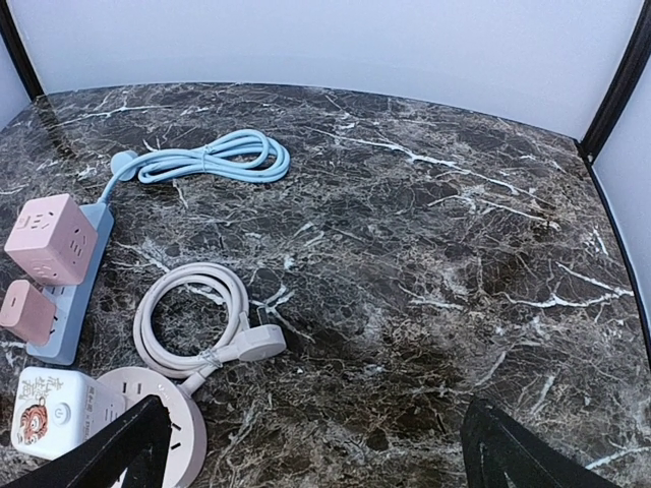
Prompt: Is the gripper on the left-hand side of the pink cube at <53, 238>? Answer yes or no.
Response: no

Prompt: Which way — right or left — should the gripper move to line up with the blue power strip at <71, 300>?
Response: left

